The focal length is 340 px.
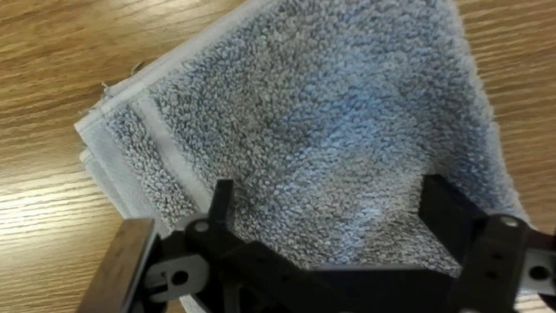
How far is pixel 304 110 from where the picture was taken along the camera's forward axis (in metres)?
0.160

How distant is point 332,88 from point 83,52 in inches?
5.07

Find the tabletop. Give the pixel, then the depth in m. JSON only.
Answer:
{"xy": [30, 208], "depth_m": 0.206}

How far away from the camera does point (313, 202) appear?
0.561ft

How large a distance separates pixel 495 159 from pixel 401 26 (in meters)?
0.075

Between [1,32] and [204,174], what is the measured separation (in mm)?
132

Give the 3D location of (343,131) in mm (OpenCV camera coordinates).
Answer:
(30, -12, 162)

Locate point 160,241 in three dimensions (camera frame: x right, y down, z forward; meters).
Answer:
(-0.038, 0.028, 0.112)

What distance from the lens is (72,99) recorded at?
18.3cm

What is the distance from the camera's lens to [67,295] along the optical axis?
0.221m

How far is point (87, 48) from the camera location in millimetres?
175

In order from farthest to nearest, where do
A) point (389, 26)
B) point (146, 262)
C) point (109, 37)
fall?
1. point (109, 37)
2. point (389, 26)
3. point (146, 262)

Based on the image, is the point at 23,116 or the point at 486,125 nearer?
the point at 486,125

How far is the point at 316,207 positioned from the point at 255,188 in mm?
32

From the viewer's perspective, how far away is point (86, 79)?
179mm

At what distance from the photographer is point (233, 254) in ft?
0.305

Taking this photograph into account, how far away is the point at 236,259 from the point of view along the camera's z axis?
0.090 m

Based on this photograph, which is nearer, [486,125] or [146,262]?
[146,262]
